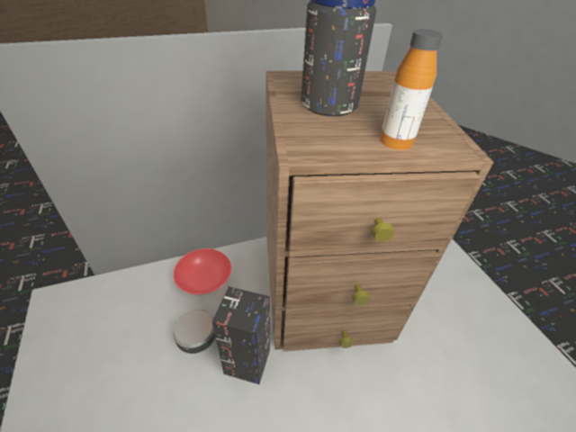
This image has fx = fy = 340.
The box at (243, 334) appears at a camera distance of 516 millimeters.
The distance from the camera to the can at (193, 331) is 675 millimeters.
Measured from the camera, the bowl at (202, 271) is 824 millimeters away.
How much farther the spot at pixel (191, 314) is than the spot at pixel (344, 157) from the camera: 299 millimeters.
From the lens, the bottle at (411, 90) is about 371 millimeters away.
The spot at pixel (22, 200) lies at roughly 1981 millimeters from the camera.
